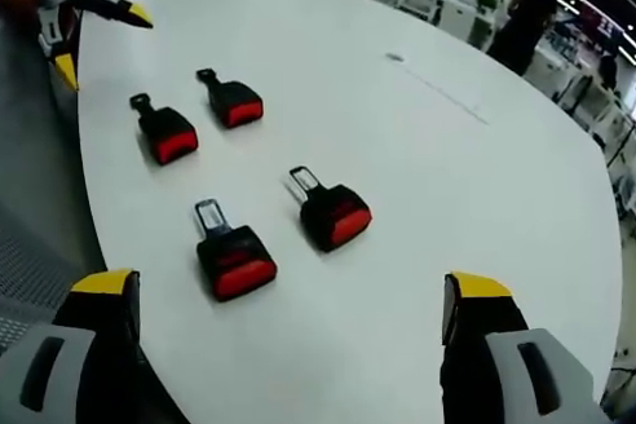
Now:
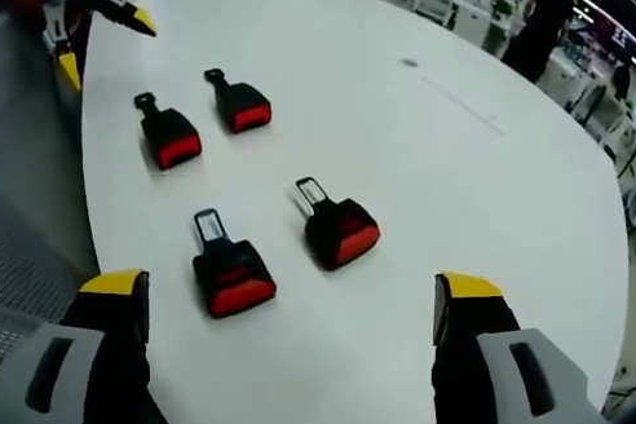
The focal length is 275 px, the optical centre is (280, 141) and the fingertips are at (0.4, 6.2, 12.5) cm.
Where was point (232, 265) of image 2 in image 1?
[234, 249]
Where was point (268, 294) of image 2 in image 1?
[270, 275]
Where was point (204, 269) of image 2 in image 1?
[207, 255]
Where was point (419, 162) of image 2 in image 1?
[406, 151]
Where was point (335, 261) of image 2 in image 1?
[330, 243]
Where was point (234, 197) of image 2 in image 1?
[232, 187]
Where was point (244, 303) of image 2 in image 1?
[248, 285]
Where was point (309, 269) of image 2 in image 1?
[306, 251]
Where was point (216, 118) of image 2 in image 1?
[210, 115]
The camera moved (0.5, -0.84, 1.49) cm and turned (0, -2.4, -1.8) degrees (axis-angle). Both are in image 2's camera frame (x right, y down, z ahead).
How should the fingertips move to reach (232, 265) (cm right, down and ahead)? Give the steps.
Same point in image 1: (234, 249)
Lens distortion: too large to triangulate
Depth by eye ≈ 17.6 cm
Right of the camera ≈ -3.4 cm
Down from the camera ≈ 8.6 cm
From the fingertips = (right, down, depth) - fingertips = (-3.4, 8.6, 17.6) - (0.4, 6.2, 12.5) = (-3.8, 2.4, 5.1) cm
Would closing now pinch that exact spot? no
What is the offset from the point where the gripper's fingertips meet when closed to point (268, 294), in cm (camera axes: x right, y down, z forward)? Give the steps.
Same point in image 1: (270, 275)
Lens distortion: too large to triangulate
Depth by eye ≈ 17.4 cm
Right of the camera ≈ -0.9 cm
Down from the camera ≈ 10.9 cm
From the fingertips = (right, down, depth) - fingertips = (-0.9, 10.9, 17.4) - (0.4, 6.2, 12.5) = (-1.3, 4.7, 4.9) cm
Would closing now pinch that exact spot? no
